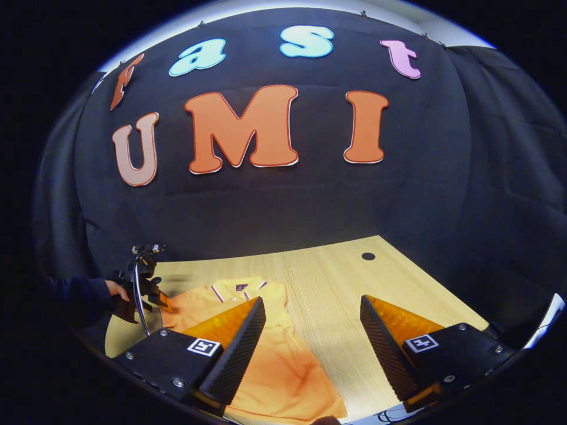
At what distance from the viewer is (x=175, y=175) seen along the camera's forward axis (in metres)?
0.54

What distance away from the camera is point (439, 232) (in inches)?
22.82

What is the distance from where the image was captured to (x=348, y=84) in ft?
1.51

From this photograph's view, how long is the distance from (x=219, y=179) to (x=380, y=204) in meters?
0.59

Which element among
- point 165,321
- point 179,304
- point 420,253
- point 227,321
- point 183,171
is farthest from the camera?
point 420,253

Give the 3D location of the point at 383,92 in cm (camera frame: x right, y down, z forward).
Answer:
(32.8, -48.6, 47.4)

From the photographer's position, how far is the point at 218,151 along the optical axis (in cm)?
52.6

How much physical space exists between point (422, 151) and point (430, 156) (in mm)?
48

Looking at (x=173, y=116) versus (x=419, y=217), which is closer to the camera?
(x=173, y=116)

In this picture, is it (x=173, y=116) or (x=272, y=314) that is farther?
(x=173, y=116)

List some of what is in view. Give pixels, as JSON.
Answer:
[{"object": "shirt", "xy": [282, 366]}]

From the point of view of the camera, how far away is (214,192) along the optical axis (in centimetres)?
58.5

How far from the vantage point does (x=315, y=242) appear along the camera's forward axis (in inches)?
28.36

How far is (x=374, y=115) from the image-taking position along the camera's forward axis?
20.21 inches

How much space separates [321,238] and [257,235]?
0.24 meters

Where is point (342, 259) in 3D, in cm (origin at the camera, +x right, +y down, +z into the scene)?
(20.4, 18.8, 62.8)

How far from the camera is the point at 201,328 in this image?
0.299 feet

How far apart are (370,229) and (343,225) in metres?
0.13
